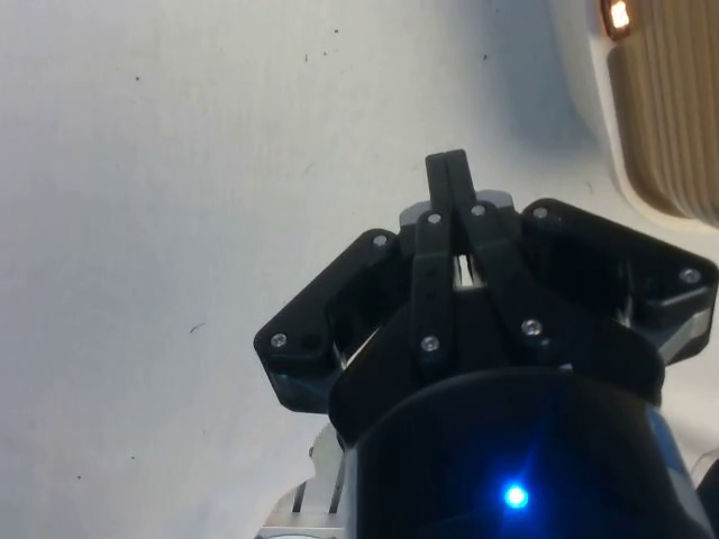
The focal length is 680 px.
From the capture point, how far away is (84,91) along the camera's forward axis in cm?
48.4

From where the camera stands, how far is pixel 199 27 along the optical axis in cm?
46.7

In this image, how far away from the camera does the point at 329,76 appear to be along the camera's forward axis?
49.3 cm

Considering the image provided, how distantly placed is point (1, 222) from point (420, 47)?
0.34 metres

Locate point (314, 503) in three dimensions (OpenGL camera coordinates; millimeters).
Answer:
(-52, -239, -738)

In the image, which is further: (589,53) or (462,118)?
(462,118)

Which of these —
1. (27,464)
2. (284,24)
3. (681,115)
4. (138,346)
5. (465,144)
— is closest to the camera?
(681,115)

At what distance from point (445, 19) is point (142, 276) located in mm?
313

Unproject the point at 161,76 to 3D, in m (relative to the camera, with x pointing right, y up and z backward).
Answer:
(-0.141, 0.144, -0.483)

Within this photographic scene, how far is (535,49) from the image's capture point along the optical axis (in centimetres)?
49.5

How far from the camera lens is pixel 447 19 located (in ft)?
1.57

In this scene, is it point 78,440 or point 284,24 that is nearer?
point 284,24

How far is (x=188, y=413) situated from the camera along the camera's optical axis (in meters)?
0.66

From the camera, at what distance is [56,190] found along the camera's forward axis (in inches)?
20.56

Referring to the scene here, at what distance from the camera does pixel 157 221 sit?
21.38 inches

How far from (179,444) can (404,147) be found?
0.37m

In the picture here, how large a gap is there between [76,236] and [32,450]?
0.25 metres

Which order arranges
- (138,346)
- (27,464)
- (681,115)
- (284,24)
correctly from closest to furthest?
1. (681,115)
2. (284,24)
3. (138,346)
4. (27,464)

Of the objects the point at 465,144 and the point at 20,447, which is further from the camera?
the point at 20,447

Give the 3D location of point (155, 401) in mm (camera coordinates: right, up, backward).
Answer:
(-193, -112, -642)

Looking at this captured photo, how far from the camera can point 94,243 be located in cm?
54.8

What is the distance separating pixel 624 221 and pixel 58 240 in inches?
18.29

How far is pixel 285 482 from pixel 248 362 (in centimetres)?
16.4
